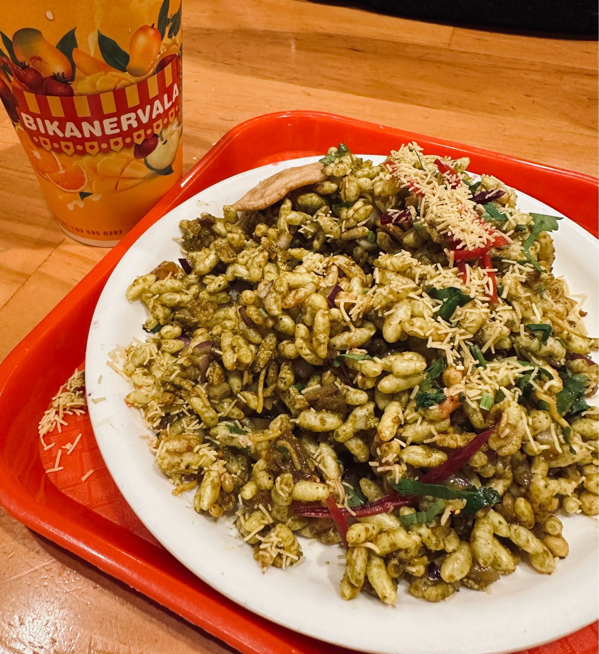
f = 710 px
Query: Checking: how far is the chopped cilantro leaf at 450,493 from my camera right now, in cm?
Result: ~26.0 centimeters
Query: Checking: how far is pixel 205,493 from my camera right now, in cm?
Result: ~27.3 centimeters
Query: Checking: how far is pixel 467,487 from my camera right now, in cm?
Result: ~26.8 centimeters
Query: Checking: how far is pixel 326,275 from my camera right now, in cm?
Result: ~30.8 centimeters
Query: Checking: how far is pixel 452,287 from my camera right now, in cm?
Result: ~28.2 centimeters
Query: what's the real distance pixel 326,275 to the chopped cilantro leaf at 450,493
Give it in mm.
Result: ~105 millimeters
